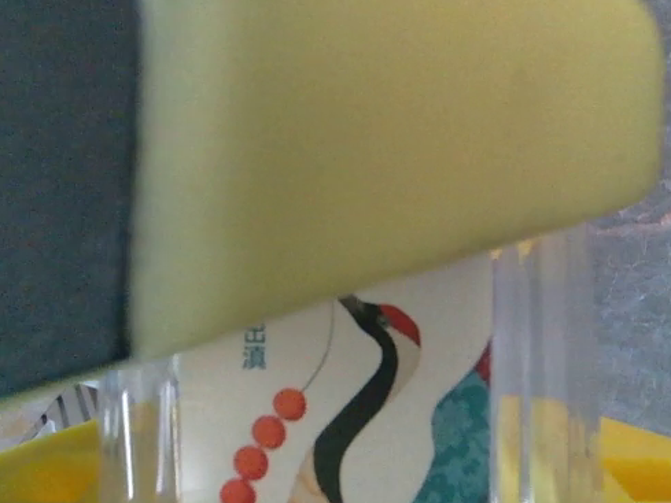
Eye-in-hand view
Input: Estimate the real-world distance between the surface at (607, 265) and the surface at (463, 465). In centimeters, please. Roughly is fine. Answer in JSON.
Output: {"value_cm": 36}
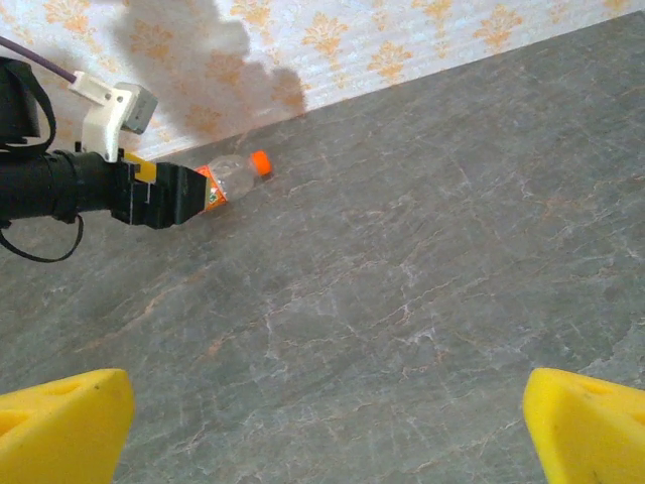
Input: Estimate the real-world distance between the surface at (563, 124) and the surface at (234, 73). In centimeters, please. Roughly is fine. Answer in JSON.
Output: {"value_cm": 41}
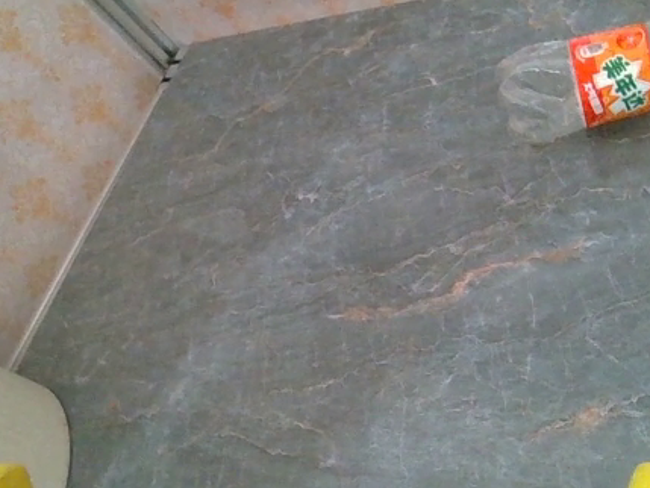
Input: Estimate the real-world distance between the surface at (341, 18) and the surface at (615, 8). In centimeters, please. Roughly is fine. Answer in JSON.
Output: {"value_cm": 27}
